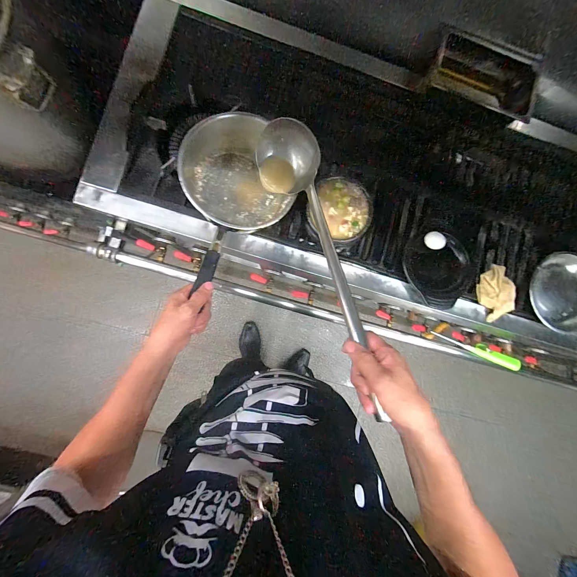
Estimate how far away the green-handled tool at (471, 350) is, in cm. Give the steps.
Edges: (430, 332), (521, 367)
Actual span across the line of sight ≈ 27.8 cm
Apparent span = √((521 - 430)² + (367 - 332)²) = 97 px
Focal length ≈ 260 px
Depth = focal length × actual span / apparent span = 260 × 27.8 / 97 = 74.5 cm
